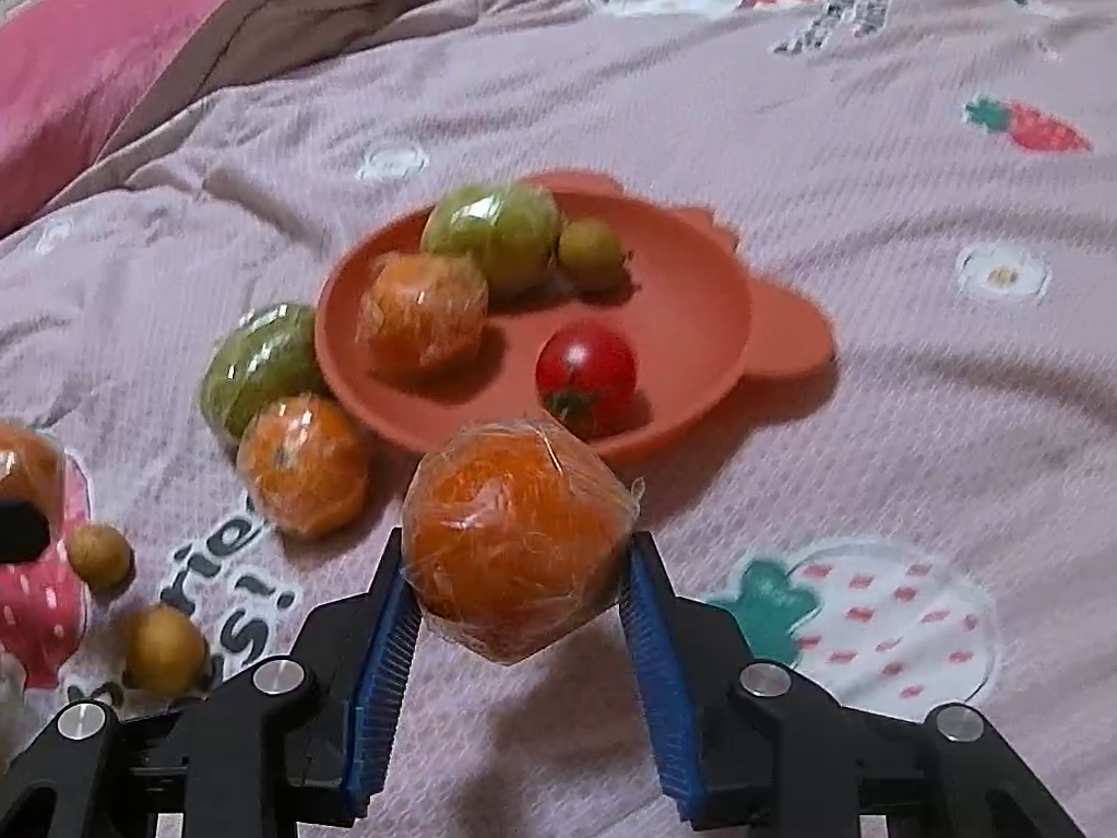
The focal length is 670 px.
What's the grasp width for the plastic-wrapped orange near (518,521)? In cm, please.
~3.8 cm
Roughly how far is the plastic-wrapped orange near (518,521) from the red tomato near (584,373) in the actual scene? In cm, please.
~8.1 cm
